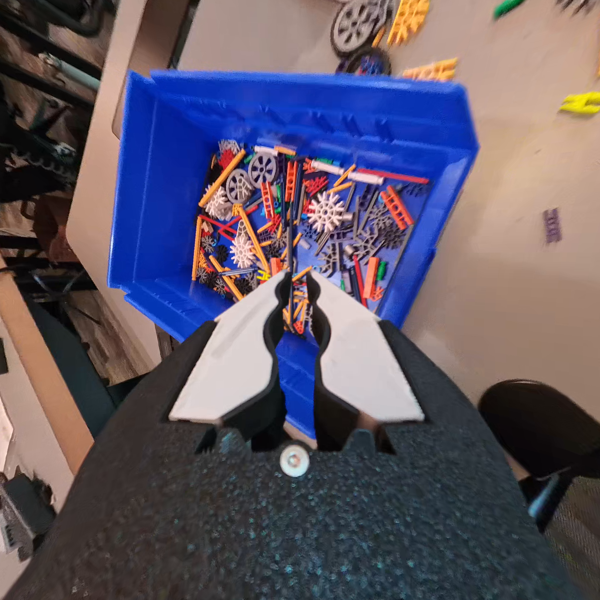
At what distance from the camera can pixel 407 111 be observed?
141mm

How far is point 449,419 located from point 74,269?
246.1 centimetres

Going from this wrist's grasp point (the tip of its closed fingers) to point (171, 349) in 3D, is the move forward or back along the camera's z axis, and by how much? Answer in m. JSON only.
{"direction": "forward", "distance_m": 0.233}

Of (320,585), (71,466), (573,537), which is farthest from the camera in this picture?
(573,537)

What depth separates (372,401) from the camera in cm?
6.7

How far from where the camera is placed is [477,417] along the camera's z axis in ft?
0.207

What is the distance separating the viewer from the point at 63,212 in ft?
5.545

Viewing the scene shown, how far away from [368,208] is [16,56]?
3798mm

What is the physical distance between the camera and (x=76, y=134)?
182.7 cm

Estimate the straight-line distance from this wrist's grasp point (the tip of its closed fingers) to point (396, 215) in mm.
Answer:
121

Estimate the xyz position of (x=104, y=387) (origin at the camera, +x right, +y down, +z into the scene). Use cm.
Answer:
(-33.1, 14.8, 42.6)

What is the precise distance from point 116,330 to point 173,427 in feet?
7.718

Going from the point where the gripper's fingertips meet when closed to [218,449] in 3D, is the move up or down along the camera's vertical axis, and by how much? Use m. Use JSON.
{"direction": "down", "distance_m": 0.049}

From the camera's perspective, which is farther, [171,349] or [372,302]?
[171,349]

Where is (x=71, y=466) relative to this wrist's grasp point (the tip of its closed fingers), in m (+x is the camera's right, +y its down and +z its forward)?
(-0.277, 0.217, 0.153)

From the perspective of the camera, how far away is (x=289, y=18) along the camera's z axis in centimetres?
25.5

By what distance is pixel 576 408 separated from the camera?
7.02 inches

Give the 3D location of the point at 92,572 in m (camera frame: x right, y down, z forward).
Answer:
(-0.031, 0.041, 0.038)

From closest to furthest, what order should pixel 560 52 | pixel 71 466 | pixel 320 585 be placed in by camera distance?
pixel 320 585
pixel 560 52
pixel 71 466

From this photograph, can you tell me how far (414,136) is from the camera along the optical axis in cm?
16.0

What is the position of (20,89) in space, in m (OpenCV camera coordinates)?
(-2.363, -1.782, 2.131)

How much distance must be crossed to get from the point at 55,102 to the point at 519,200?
9.824 ft

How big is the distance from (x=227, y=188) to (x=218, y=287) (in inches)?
4.86

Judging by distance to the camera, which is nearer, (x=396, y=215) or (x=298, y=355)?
(x=396, y=215)

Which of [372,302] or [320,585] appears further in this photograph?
[372,302]

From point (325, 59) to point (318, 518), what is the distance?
1.101 feet

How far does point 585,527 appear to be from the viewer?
2.026 ft
